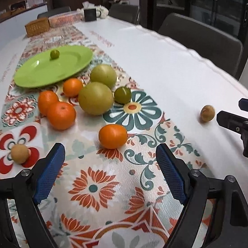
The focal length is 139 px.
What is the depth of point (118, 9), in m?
0.808
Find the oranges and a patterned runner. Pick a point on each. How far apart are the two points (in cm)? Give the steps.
Oranges: pixel (61, 115), depth ≈ 17.6 cm
Patterned runner: pixel (94, 180), depth ≈ 14.3 cm
Difference across the image ≈ 8.7 cm
Depth difference = 17.6 - 14.3 = 3.3 cm
Distance = √(difference across the image² + depth difference²) = √(8.7² + 3.3²) = 9.3 cm
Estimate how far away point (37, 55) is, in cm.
36.8
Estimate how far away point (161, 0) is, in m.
1.934
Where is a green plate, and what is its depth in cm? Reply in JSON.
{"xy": [40, 77], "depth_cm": 30.2}
